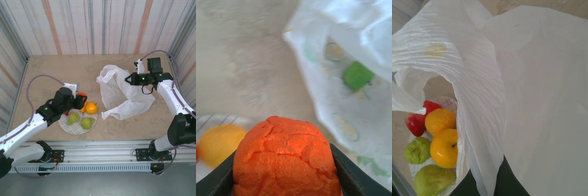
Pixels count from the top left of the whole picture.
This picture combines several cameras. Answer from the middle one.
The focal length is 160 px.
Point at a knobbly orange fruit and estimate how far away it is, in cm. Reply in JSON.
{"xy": [286, 157], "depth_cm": 6.8}
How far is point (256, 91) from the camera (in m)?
0.32
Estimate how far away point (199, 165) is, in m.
0.23
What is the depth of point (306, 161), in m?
0.07
